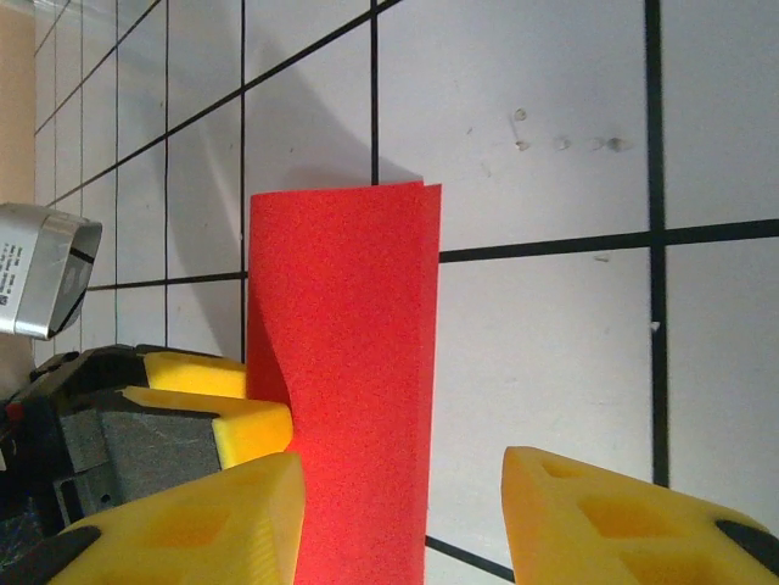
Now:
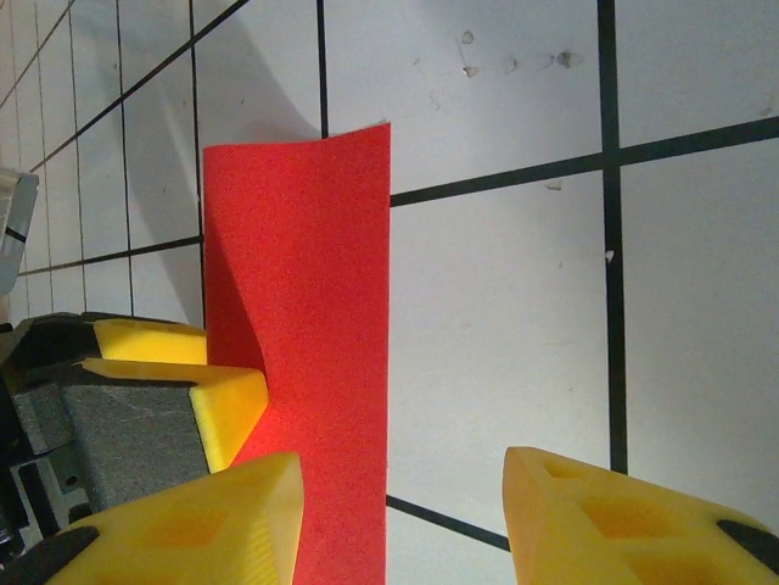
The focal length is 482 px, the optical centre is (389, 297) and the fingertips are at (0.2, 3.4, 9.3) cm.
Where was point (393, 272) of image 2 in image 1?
[440, 323]
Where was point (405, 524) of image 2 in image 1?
[445, 565]
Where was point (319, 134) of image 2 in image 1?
[368, 188]
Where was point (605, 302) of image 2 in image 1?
[650, 369]
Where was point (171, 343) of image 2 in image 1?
[212, 376]
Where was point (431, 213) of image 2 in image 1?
[479, 272]
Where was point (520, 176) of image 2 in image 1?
[567, 245]
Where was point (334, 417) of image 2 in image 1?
[365, 456]
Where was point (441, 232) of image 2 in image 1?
[489, 290]
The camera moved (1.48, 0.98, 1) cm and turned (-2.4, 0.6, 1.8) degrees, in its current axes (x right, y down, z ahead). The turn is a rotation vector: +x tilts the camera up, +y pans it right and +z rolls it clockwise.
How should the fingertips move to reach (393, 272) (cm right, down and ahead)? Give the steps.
Match in image 1: (440, 323)
Lens distortion: small
With the camera's turn undone = (440, 323) rotated by (2.4, -0.6, -1.8) degrees = (435, 301)
Shift in x = 435 - 393 = 42 px
Pixels from centre = 435 - 389 = 46 px
Depth = (focal length * move right - pixels from centre * move ahead) / shift = (482 * 1.48 - 46 * 1) / 42 = (713.36 - 46) / 42 = 667.36 / 42 = 15.9 cm
Right of the camera = (x - centre x) * depth / focal length = (393 - 389) * 15.9 / 482 = 0.1 cm
Down from the camera = (y - centre y) * depth / focal length = (272 - 297) * 15.9 / 482 = -0.8 cm
From the fingertips = (right, down, depth) - fingertips = (0.1, -0.8, 15.9) - (0.2, 3.4, 9.3) = (-0.1, -4.2, 6.6) cm
Between the fingers? no
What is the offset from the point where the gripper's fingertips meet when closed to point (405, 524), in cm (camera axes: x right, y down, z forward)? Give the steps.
Match in image 1: (445, 565)
Lens distortion: small
With the camera's turn undone = (445, 565) rotated by (2.4, -0.6, -1.8) degrees = (447, 537)
Shift in x = 447 - 405 = 42 px
Pixels from centre = 447 - 389 = 58 px
Depth = (focal length * move right - pixels from centre * move ahead) / shift = (482 * 1.48 - 58 * 1) / 42 = (713.36 - 58) / 42 = 655.36 / 42 = 15.6 cm
Right of the camera = (x - centre x) * depth / focal length = (405 - 389) * 15.6 / 482 = 0.5 cm
Down from the camera = (y - centre y) * depth / focal length = (524 - 297) * 15.6 / 482 = 7.3 cm
From the fingertips = (right, down, depth) - fingertips = (0.5, 7.3, 15.6) - (0.2, 3.4, 9.3) = (0.3, 3.9, 6.3) cm
Between the fingers? no
